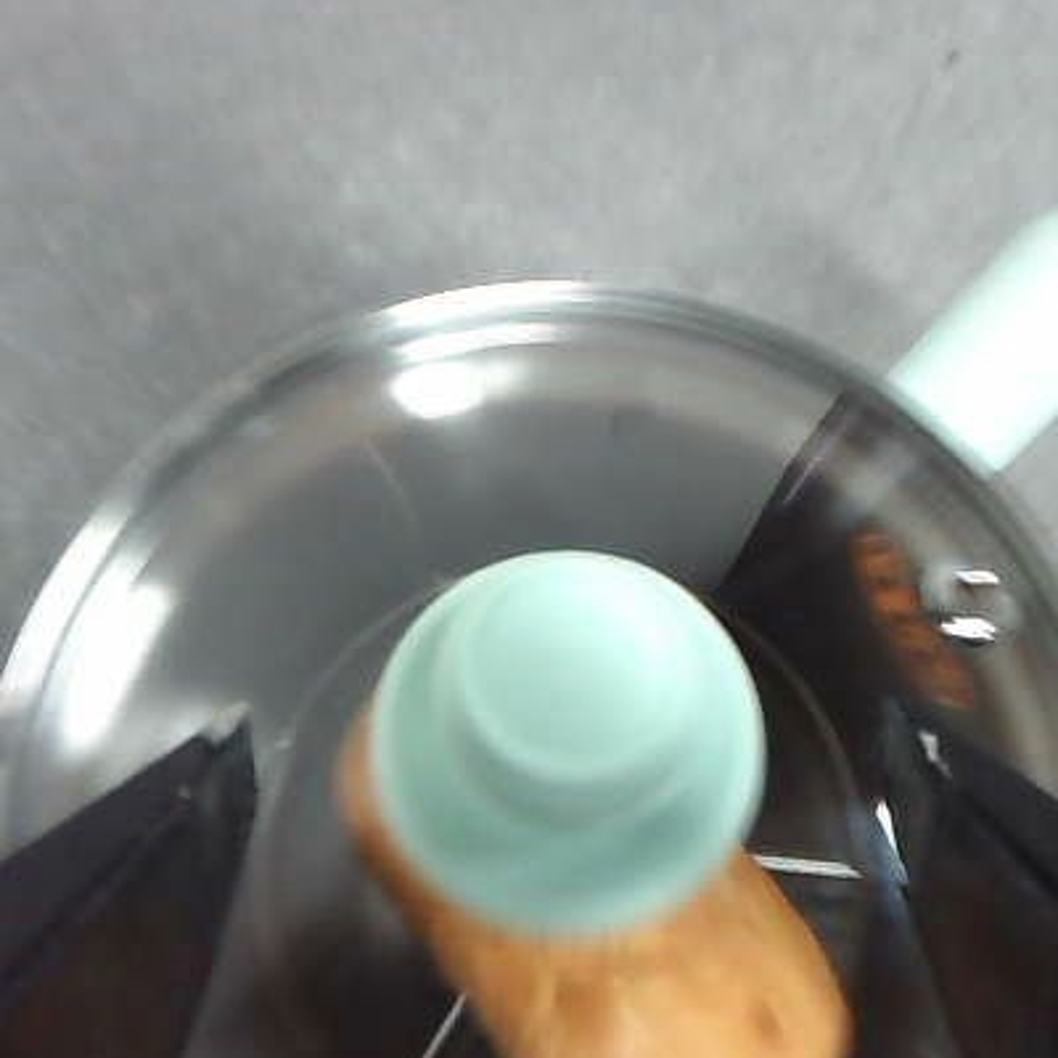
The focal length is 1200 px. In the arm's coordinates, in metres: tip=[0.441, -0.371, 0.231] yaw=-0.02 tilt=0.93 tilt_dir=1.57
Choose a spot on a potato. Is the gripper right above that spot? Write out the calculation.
Potato: pixel (620, 990)
Going straight down, the gripper lands at: (581, 767)
Error right in the image ≈ 0.004 m
Error up in the image ≈ -0.014 m
Image right, in the arm's axes = (cos(yaw), sin(yaw)) = (cos(-0.02), sin(-0.02)) = (1.000, -0.020)
Image up, in the arm's axes = (-sin(yaw), cos(yaw)) = (0.020, 1.000)
Move = error right × image right + error up × image up = 0.004 × (1.000, -0.020) + (-0.014) × (0.020, 1.000) = (0.004, -0.014) m
Target = tip + move = (0.441, -0.371) + (0.004, -0.014) = (0.445, -0.385) m
Length of the move = √(0.004² + (-0.014)²) = 0.015 m
Lined up (within 0.02 m)? 0.015 < 0.02, so yes
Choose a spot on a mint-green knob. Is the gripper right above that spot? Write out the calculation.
Mint-green knob: pixel (569, 739)
Going straight down, the gripper lands at: (581, 767)
Error right in the image ≈ -0.001 m
Error up in the image ≈ 0.003 m
Image right, in the arm's axes = (cos(yaw), sin(yaw)) = (cos(-0.02), sin(-0.02)) = (1.000, -0.020)
Image up, in the arm's axes = (-sin(yaw), cos(yaw)) = (0.020, 1.000)
Move = error right × image right + error up × image up = -0.001 × (1.000, -0.020) + 0.003 × (0.020, 1.000) = (-0.001, 0.003) m
Target = tip + move = (0.441, -0.371) + (-0.001, 0.003) = (0.440, -0.368) m
Length of the move = √((-0.001)² + 0.003²) = 0.003 m
Lined up (within 0.02 m)? 0.003 < 0.02, so yes
